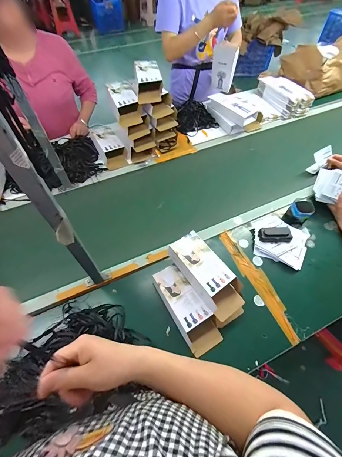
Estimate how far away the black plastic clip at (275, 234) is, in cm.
80.0
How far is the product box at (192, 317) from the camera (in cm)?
68.1
